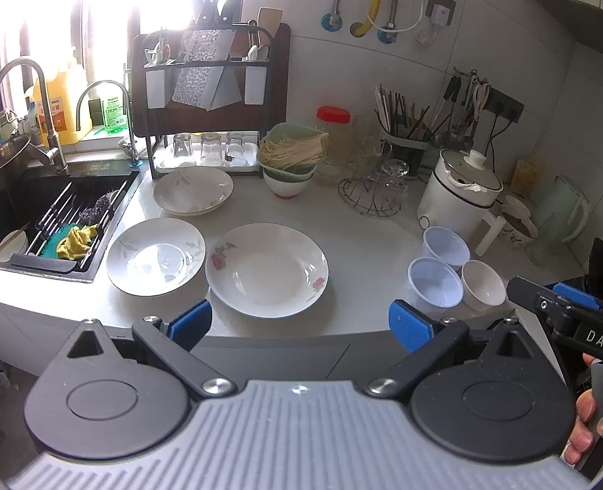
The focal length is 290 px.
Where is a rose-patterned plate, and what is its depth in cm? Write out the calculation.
Position in the image: (268, 270)
Edge pixels: (205, 271), (328, 271)
Span in pixels = 328 - 205 = 123 px
Physical span ≈ 20.3 cm
Depth = focal length · physical span / span in pixels = 290 · 20.3 / 123 = 47.9 cm
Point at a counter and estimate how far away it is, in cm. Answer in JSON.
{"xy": [369, 241], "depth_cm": 60.2}
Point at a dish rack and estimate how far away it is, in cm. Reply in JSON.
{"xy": [211, 113], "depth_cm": 60.7}
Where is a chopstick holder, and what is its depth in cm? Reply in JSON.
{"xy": [405, 132], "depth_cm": 72.9}
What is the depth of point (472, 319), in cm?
48.9
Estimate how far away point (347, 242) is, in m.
0.59
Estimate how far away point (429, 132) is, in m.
0.76
